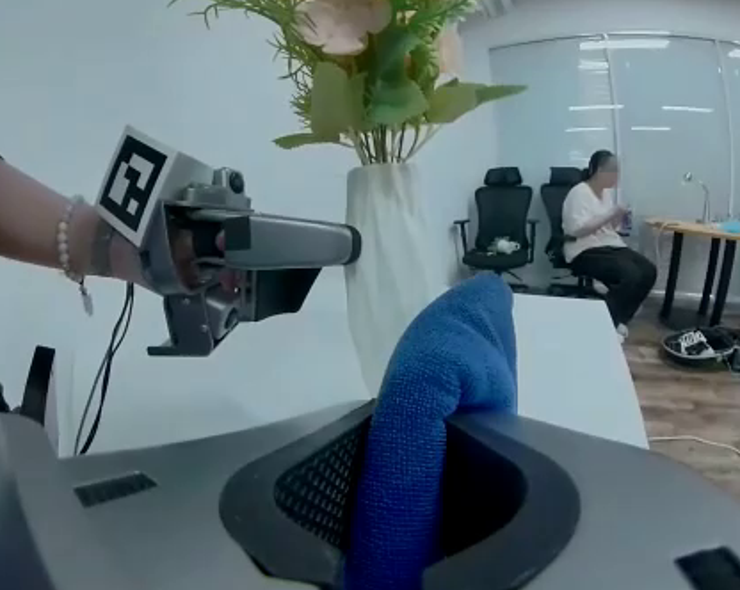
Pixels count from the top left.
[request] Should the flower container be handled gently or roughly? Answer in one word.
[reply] Gently
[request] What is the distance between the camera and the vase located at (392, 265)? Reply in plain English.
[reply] Roughly 0.164 m.
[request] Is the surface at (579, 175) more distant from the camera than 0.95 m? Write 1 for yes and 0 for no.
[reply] 1
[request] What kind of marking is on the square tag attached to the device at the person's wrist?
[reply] A black and white square code
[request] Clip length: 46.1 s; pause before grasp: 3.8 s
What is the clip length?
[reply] 46.1 s
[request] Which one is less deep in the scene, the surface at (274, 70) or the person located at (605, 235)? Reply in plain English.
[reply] The nearer one is the surface at (274, 70).
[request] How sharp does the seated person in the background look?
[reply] Slightly blurry, with the face blurred out
